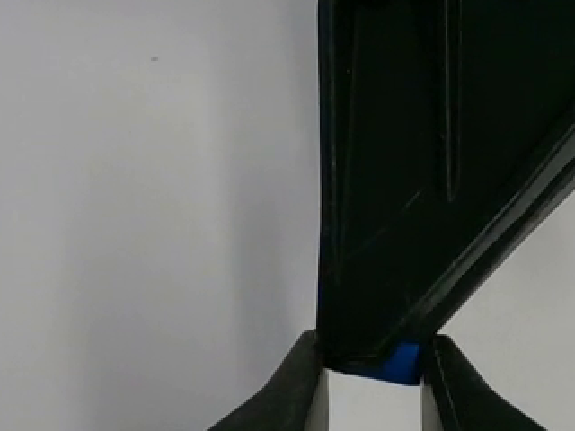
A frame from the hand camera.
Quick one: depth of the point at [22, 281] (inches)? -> 13.7 in
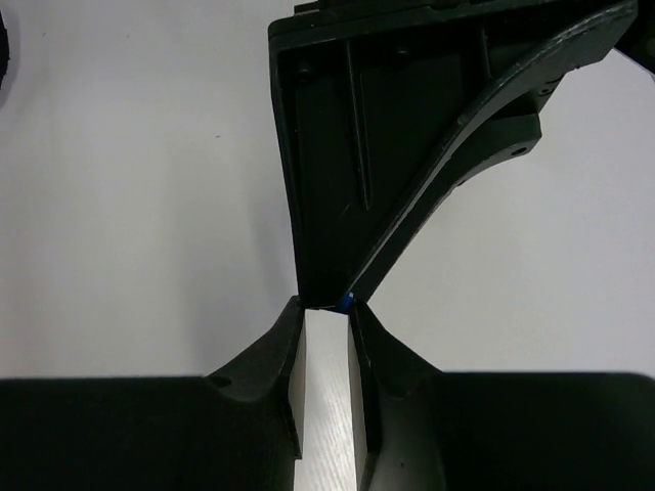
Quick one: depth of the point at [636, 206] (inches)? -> 15.9 in
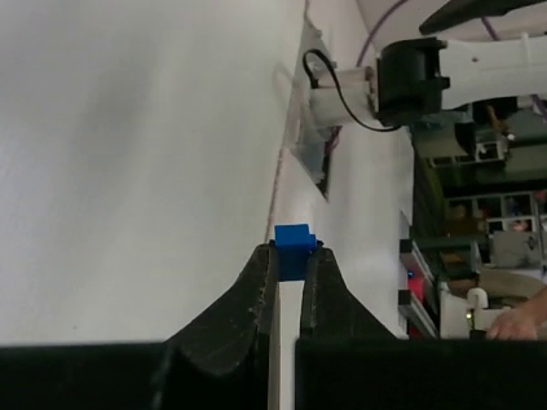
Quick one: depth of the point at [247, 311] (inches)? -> 3.8 in
